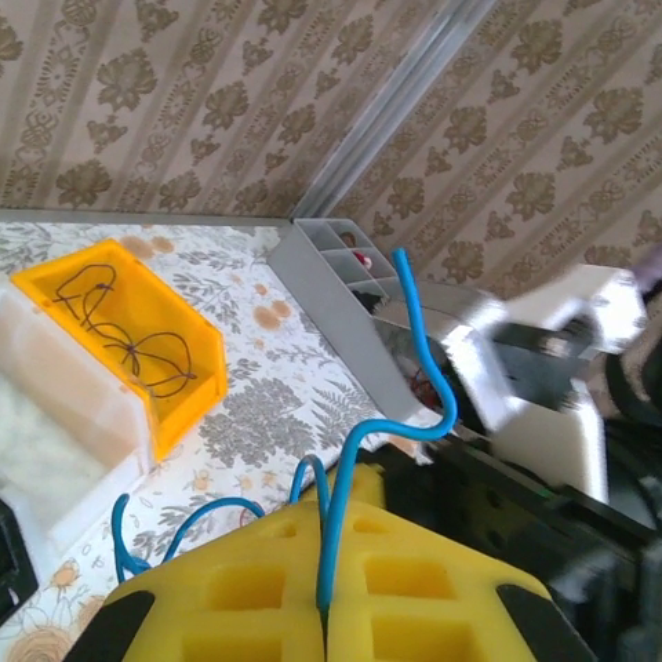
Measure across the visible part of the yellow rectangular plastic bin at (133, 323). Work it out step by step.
Real span ≈ 18.0 cm
Edges: (73, 254), (203, 414)
Span in pixels = √((203 − 73)² + (414 − 254)²) = 206 px
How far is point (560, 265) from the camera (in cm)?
73.5
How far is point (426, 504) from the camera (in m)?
0.197
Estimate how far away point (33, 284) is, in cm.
41.3
